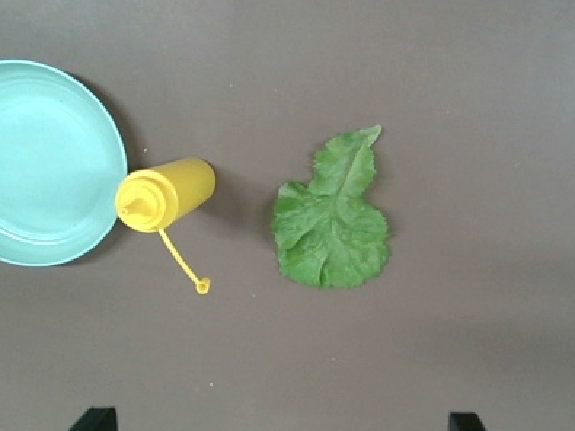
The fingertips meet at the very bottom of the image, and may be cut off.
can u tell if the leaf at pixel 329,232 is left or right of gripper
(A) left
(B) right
(B) right
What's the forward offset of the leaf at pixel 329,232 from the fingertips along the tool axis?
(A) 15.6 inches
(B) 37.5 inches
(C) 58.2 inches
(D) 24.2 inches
(A) 15.6 inches
